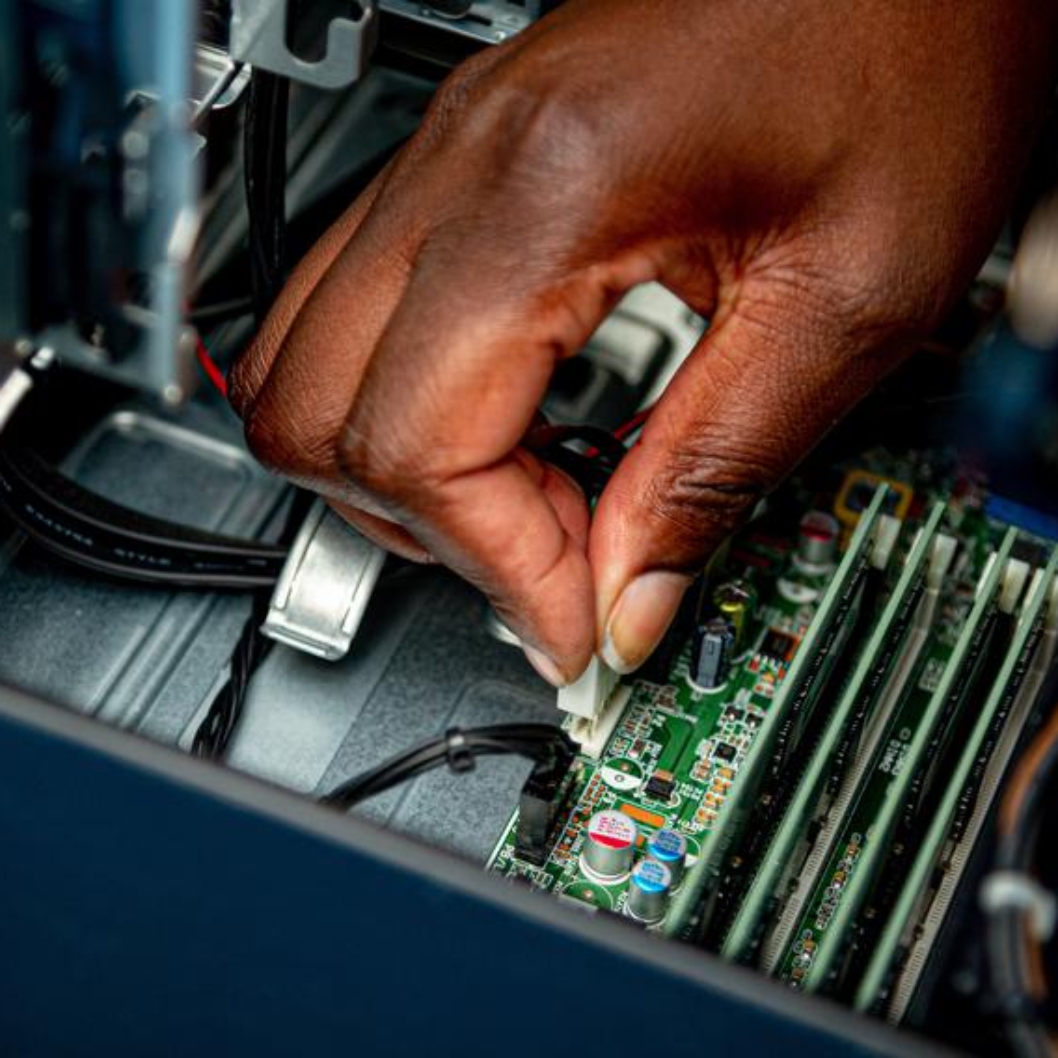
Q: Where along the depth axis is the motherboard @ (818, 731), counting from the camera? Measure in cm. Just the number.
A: 80.9
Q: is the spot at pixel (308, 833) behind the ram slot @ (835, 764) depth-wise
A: No.
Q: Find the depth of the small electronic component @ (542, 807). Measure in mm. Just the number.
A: 799
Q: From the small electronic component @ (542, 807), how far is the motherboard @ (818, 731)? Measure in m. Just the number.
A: 0.074
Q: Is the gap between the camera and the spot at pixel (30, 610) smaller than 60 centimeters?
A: No.
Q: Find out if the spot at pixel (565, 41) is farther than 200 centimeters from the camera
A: No.
